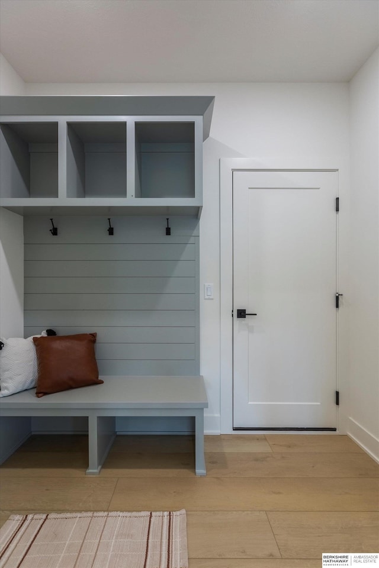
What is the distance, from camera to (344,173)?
2.69 m

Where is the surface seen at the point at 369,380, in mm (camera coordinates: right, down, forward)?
(1308, 700, 2424)

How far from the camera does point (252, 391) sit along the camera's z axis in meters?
2.73

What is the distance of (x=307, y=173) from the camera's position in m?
2.70

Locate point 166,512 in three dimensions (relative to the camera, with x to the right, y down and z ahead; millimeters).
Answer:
(-125, 1226, 1784)

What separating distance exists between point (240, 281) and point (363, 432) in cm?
146

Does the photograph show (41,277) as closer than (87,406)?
No

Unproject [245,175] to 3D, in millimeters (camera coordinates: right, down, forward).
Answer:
(452, -878, 2691)

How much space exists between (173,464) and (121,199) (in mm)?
1829

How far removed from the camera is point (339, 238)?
2707mm

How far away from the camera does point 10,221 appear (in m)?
2.50

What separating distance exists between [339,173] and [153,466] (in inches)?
103

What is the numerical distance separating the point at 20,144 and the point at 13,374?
1.69 meters

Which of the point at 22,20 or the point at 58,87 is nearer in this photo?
the point at 22,20

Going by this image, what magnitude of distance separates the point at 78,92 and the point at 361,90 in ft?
7.24

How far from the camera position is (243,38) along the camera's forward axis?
86.1 inches

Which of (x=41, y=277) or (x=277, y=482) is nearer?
(x=277, y=482)

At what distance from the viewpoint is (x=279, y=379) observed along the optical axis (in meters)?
2.73

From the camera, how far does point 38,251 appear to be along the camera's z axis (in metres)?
2.69

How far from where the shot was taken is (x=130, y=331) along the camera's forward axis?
2.69 metres

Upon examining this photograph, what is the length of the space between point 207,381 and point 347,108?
8.19ft
